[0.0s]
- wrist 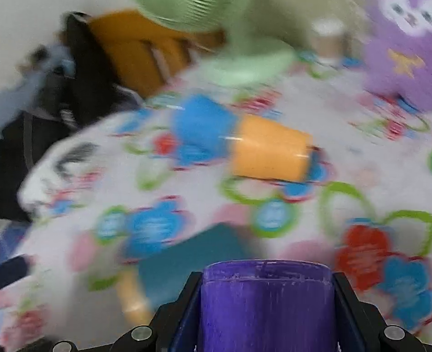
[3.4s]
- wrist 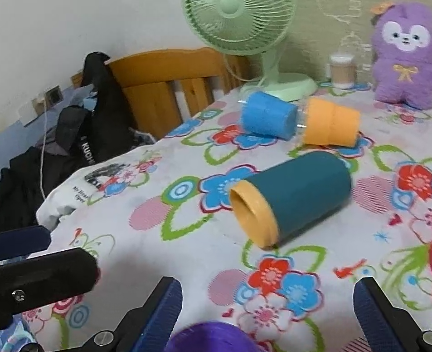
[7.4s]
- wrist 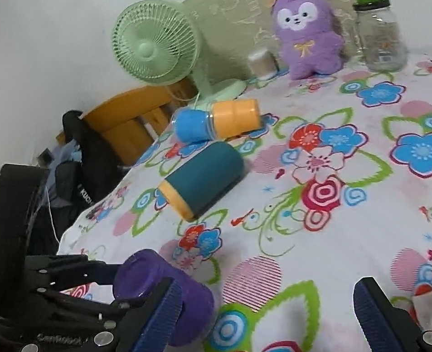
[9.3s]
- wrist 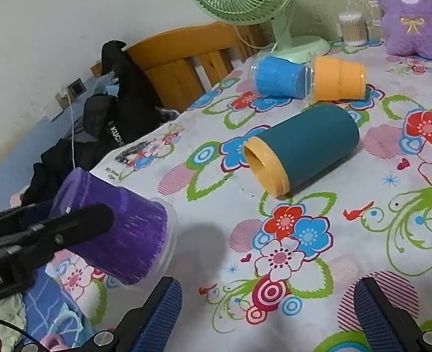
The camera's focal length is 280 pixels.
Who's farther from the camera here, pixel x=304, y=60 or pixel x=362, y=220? pixel x=304, y=60
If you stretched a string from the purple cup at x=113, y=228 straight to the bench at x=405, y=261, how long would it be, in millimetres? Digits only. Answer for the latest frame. 208
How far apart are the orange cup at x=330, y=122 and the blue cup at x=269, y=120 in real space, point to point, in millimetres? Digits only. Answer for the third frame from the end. 94
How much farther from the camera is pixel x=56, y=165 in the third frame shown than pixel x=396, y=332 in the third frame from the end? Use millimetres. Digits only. 1302
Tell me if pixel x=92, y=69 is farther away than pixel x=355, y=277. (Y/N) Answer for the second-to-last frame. Y
